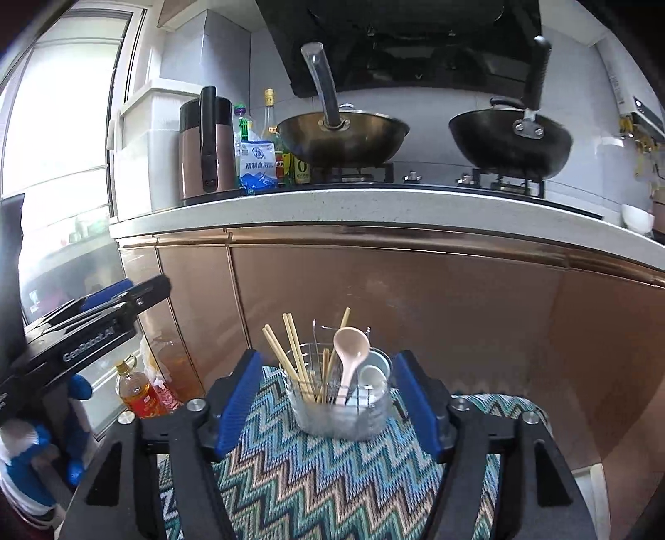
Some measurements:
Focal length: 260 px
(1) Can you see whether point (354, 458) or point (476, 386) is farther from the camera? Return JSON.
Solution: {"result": "point (476, 386)"}
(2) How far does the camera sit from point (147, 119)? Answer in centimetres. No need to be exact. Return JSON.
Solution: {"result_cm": 40}
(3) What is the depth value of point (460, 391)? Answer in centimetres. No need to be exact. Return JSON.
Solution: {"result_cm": 39}
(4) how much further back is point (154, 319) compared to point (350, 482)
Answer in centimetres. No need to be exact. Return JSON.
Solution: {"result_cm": 38}
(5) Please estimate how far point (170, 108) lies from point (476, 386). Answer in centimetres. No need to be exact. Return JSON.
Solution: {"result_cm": 92}
